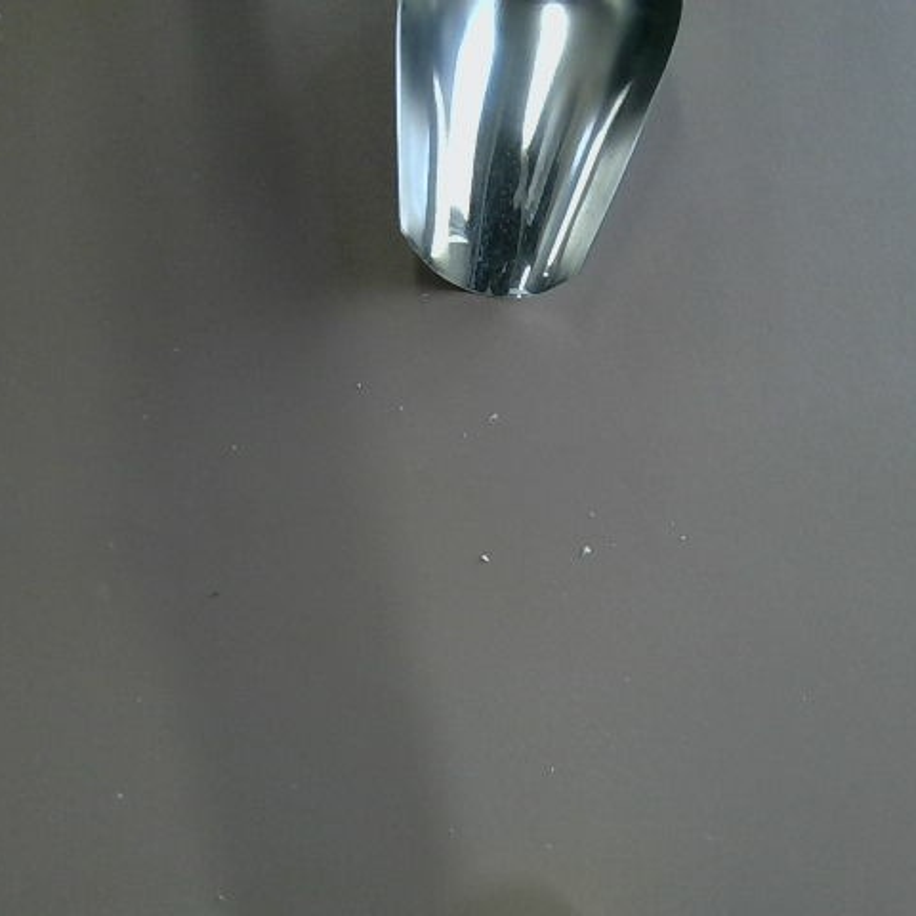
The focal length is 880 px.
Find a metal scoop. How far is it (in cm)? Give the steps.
Location: (491, 201)
Edges: (399, 147), (632, 147)
Span in the image = 632 - 399 = 233 px
Actual span ≈ 8.3 cm
Distance = focal length * actual span / span in the image = 880 * 8.3 / 233 = 31.3 cm
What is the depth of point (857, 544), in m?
0.341
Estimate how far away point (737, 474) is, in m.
0.340
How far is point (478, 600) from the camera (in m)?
0.343
